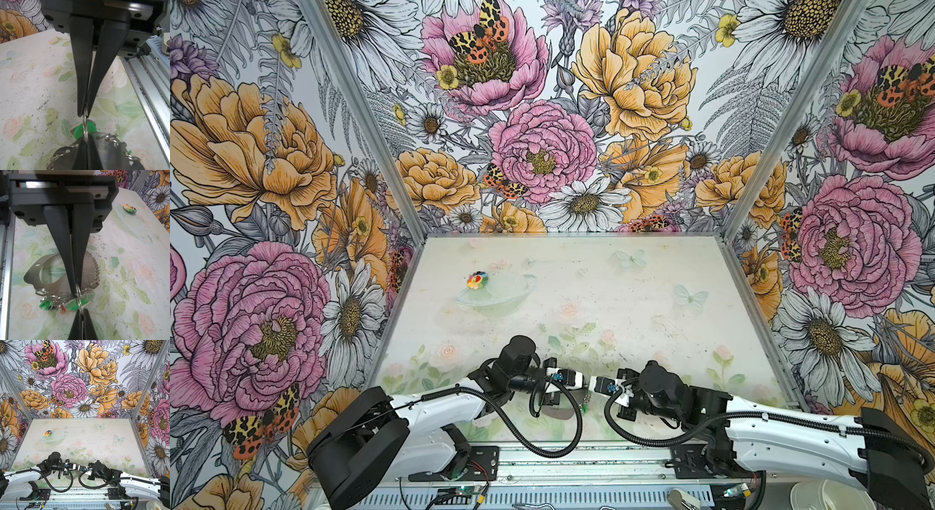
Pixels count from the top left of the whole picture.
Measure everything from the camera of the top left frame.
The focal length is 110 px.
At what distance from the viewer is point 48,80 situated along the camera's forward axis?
32.3 centimetres

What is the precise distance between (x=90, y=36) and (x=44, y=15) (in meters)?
0.044

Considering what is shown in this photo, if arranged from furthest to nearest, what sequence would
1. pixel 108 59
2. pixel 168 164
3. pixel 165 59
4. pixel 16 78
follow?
1. pixel 16 78
2. pixel 165 59
3. pixel 168 164
4. pixel 108 59

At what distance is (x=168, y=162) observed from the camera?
16.0 cm

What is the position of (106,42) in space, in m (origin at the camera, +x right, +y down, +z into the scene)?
(0.016, -0.031, 0.083)

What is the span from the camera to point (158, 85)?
232mm

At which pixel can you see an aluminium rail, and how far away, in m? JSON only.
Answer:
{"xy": [155, 104], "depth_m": 0.211}

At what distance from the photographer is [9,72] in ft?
1.308

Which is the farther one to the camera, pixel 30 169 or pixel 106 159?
pixel 30 169

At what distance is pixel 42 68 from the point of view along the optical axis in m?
0.365

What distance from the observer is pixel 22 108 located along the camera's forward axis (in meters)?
0.283

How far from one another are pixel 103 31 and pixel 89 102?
0.054m

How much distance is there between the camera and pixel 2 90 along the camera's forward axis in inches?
13.54

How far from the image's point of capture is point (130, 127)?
19.8cm

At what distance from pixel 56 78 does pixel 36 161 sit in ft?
0.613

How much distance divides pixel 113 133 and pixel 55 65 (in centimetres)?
25.6

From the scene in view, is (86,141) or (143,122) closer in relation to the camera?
(86,141)

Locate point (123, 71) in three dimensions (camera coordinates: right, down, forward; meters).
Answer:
(0.096, -0.033, 0.277)
